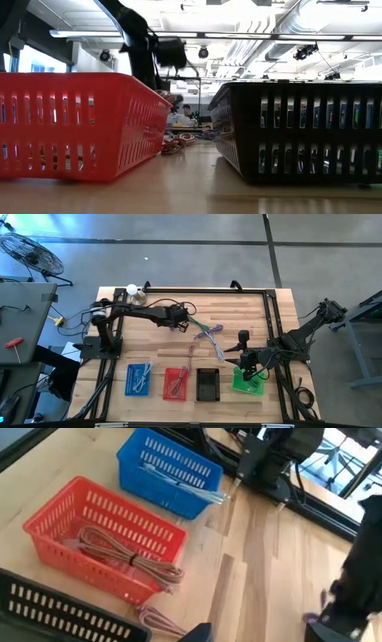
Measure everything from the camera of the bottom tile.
Okay so which is closer to the fingers, the red basket at (x=104, y=540) or the black basket at (x=20, y=639)?
the black basket
